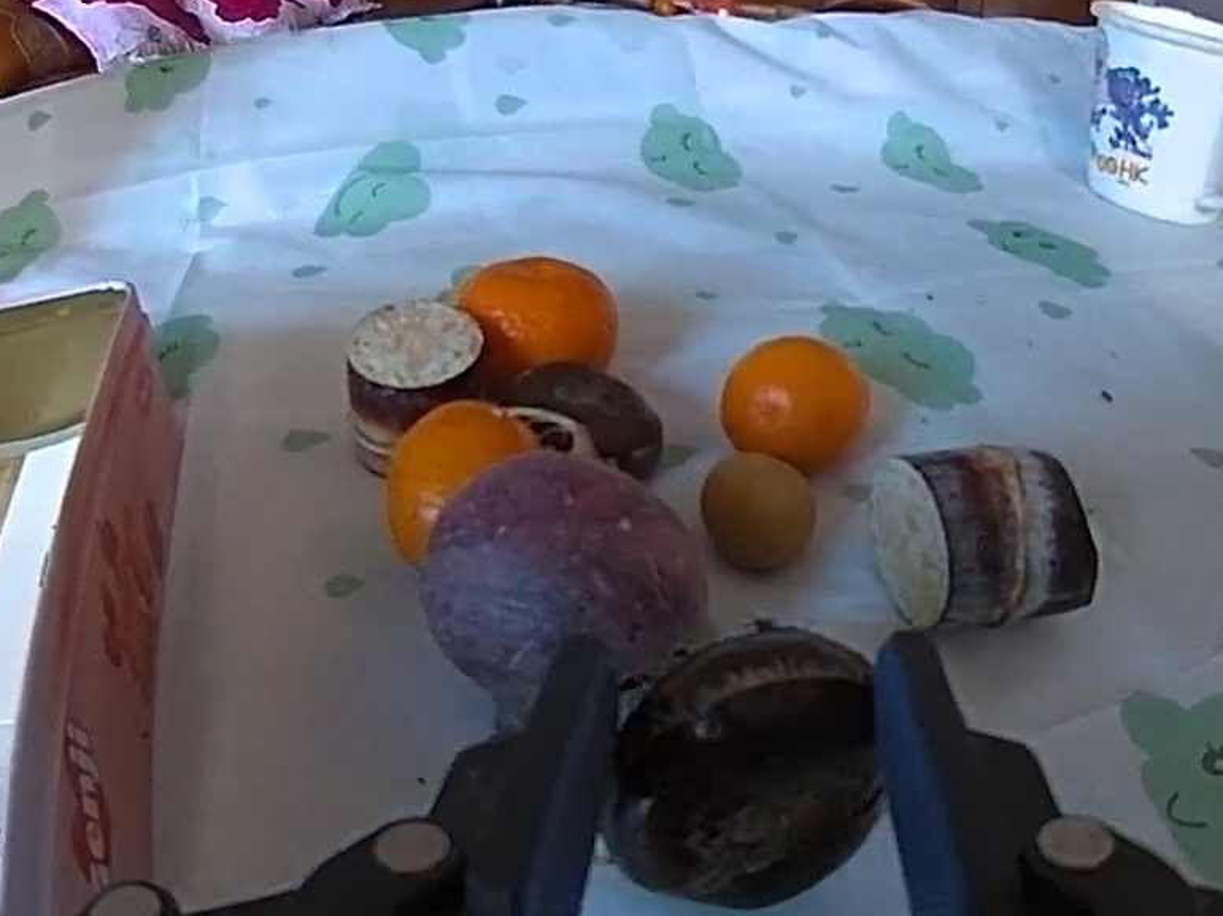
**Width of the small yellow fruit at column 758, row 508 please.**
approx. 2.5 centimeters

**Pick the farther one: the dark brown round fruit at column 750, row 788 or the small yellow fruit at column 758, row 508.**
the small yellow fruit

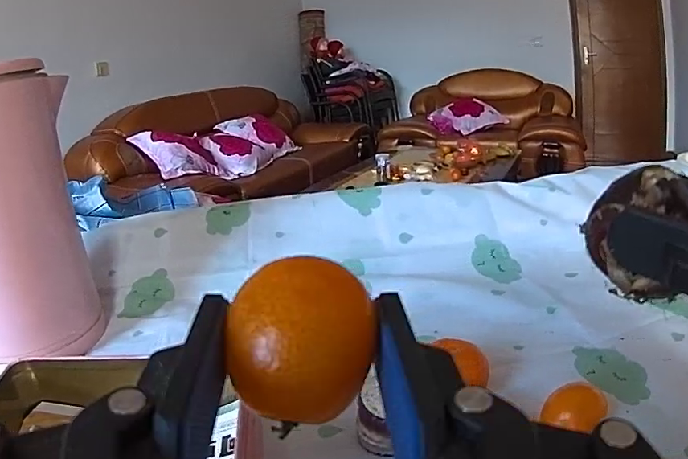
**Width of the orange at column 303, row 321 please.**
approx. 3.3 centimeters

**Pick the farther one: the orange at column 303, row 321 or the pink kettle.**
the pink kettle

